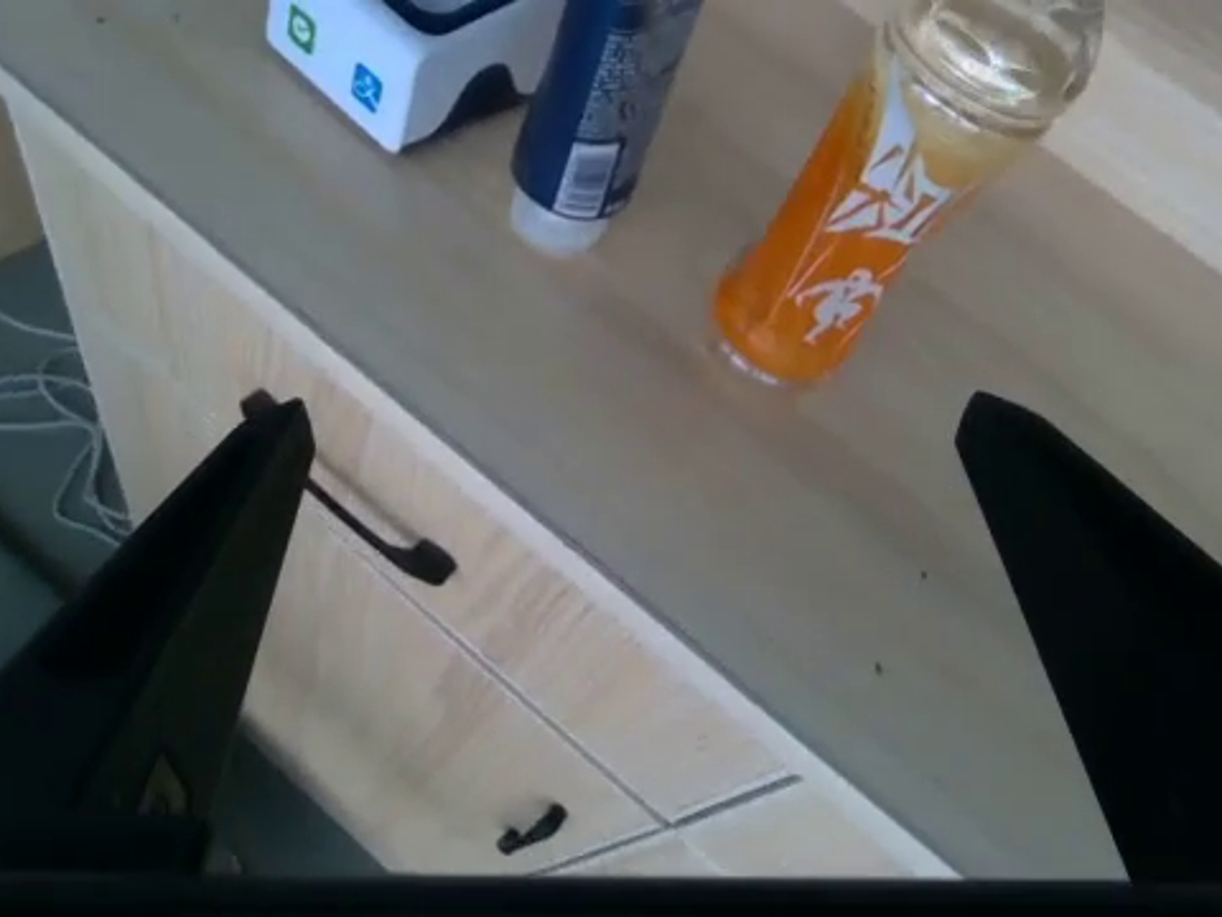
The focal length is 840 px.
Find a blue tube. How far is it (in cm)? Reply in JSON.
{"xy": [625, 36], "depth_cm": 29.5}
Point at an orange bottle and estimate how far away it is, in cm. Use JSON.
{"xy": [976, 75], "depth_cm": 24.7}
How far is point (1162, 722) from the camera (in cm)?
8.4
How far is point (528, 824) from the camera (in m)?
0.643
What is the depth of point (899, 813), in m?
0.318
